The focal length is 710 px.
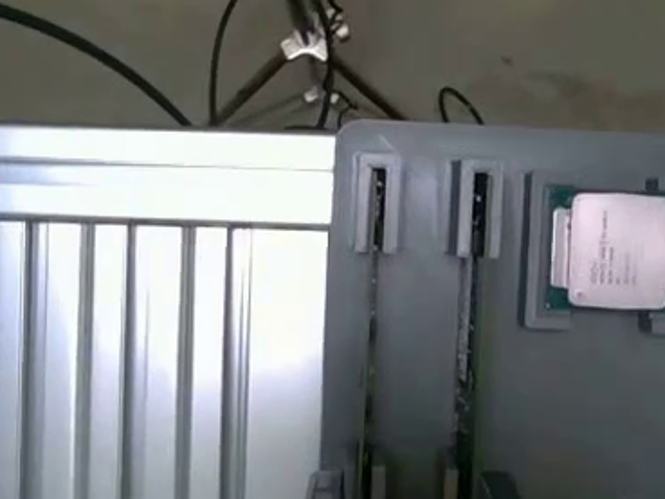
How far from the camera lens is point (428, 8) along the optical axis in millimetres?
1117

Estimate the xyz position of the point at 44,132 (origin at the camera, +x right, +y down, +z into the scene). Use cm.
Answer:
(-11.3, -4.6, 28.0)

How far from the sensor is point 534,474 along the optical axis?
273 mm

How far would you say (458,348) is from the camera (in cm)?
27.0

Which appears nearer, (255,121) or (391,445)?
(391,445)

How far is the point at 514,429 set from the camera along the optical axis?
273mm

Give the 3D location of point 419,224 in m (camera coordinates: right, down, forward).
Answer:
(0.033, -0.010, 0.270)

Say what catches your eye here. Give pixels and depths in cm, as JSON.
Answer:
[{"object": "gray tray", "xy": [626, 417], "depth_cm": 27.2}, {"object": "processor", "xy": [619, 251], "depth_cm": 25.5}, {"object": "ram", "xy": [464, 328], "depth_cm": 26.8}]

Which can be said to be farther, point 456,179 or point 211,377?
point 211,377

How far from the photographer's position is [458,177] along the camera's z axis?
254 mm

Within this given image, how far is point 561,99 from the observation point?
1115 millimetres

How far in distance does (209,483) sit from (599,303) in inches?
6.52

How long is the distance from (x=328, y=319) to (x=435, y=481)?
75 millimetres

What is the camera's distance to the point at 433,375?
0.272m

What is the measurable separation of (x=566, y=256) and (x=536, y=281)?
1.4 cm

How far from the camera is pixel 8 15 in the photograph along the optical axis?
15.55 inches

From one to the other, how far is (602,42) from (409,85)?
320mm
